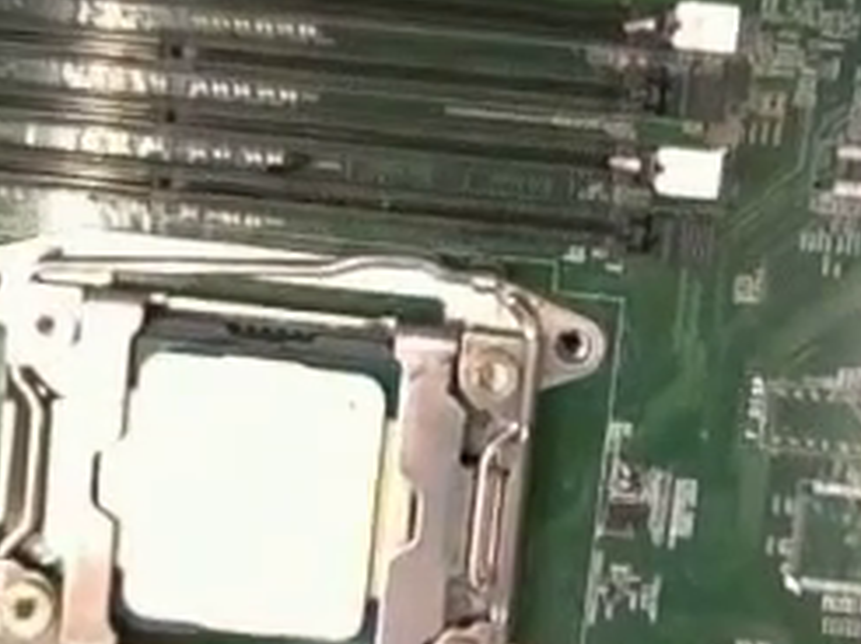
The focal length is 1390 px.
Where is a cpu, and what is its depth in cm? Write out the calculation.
Pixel: (253, 481)
Edges: (94, 478), (373, 509)
Size in pixels = √((373 - 94)² + (509 - 478)²) = 281 px
Physical size ≈ 4.5 cm
Distance = focal length × physical size / size in pixels = 1390 × 4.5 / 281 = 22.3 cm
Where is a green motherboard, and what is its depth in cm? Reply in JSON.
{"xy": [831, 446], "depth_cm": 21.7}
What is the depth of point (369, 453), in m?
0.214
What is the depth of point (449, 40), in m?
0.215
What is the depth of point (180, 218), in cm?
22.1
